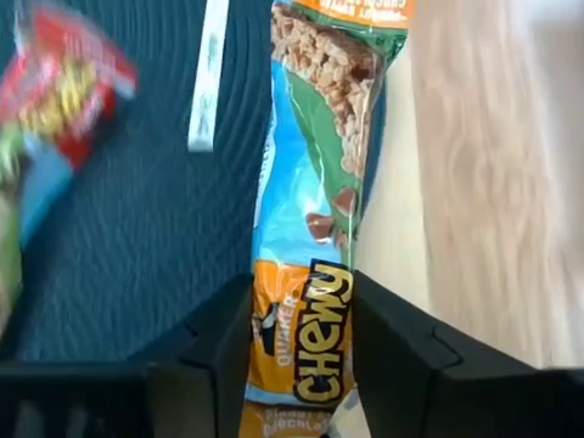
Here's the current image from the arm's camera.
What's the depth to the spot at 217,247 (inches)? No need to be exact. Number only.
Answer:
5
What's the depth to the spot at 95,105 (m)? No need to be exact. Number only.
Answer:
0.13
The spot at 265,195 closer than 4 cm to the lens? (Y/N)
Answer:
N
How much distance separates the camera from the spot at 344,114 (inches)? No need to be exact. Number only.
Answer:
4
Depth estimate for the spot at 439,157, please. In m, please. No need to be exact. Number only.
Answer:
0.15
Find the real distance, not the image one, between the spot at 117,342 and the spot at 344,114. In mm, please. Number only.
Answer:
93
